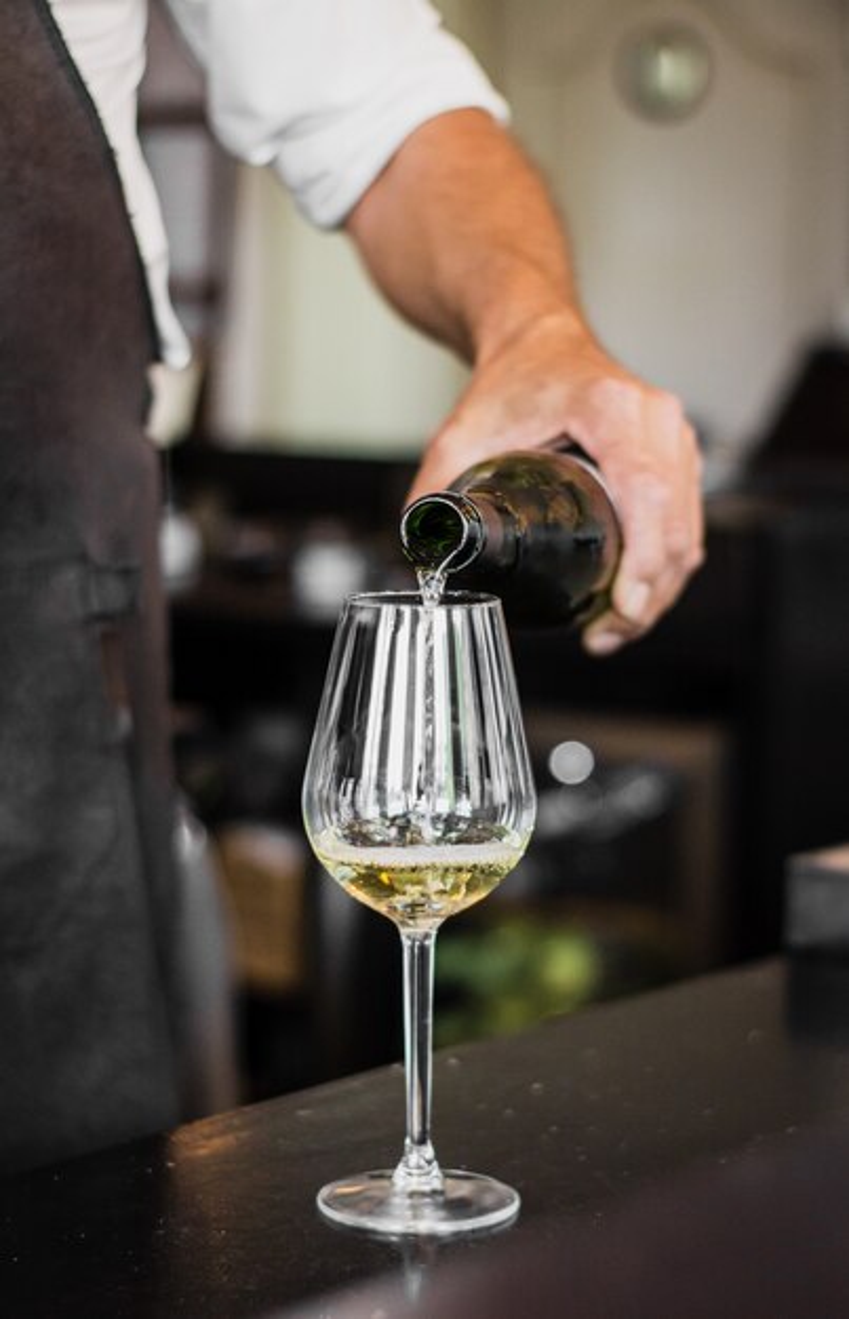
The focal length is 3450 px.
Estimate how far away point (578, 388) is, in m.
1.387
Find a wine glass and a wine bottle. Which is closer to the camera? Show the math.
Wine glass: at (418, 839), depth ≈ 110.2 cm
Wine bottle: at (521, 536), depth ≈ 127.8 cm
Depths: 110.2 < 127.8
Closer to the camera: wine glass
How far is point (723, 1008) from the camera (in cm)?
134.7
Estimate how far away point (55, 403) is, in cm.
135.8
